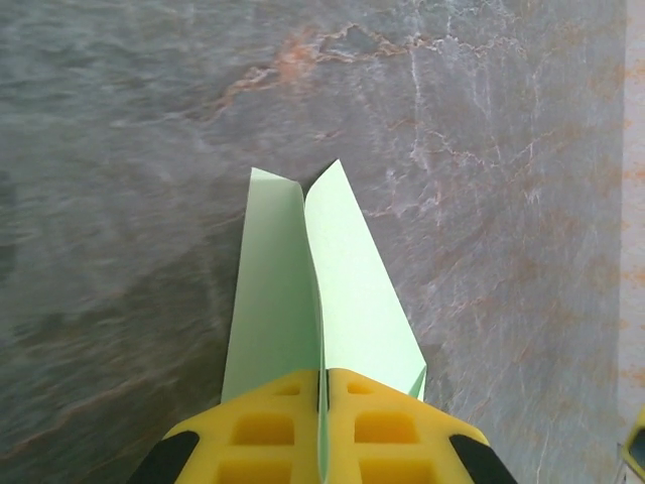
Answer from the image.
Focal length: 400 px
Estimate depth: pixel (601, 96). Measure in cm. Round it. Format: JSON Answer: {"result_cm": 39}
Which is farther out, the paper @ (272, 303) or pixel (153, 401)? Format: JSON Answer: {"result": "paper @ (272, 303)"}
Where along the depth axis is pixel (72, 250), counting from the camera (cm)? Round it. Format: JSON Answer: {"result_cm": 7}
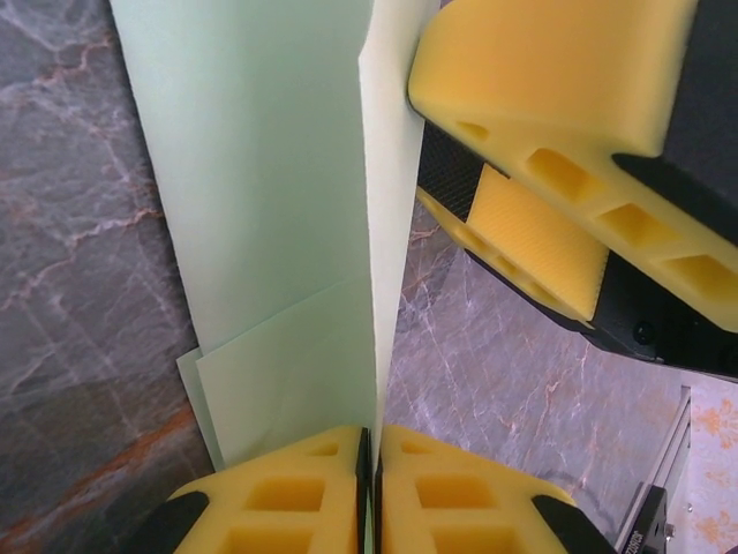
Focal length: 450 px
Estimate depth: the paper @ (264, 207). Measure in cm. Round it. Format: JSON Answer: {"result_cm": 8}
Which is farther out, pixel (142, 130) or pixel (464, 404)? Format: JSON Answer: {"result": "pixel (464, 404)"}
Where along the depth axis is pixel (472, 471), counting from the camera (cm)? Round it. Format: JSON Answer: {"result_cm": 7}
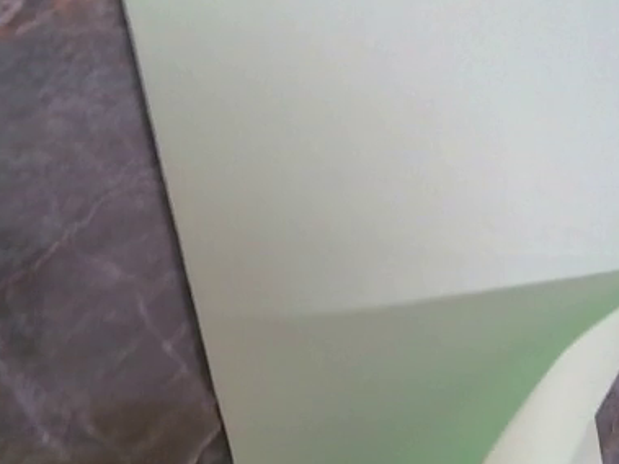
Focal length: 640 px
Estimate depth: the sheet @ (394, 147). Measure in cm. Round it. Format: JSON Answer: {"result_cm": 13}
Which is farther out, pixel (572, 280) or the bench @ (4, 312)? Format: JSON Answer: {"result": "pixel (572, 280)"}
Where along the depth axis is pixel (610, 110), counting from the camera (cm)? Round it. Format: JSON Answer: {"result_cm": 16}
